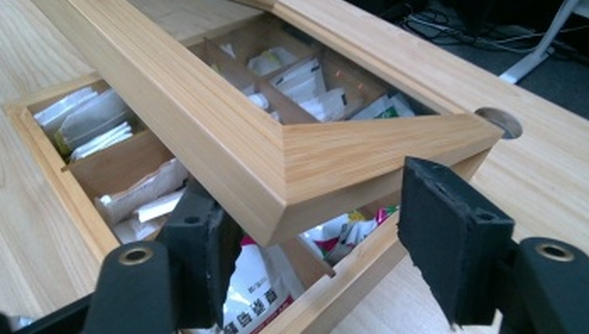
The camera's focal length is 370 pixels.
distance from camera to point (319, 58) = 304 mm
distance from camera to point (535, 9) = 1835 mm
distance from camera to point (391, 319) = 240 mm
distance from camera to point (114, 197) = 215 mm
distance from camera to point (90, 70) = 379 mm
distance from camera to point (121, 185) = 232 mm
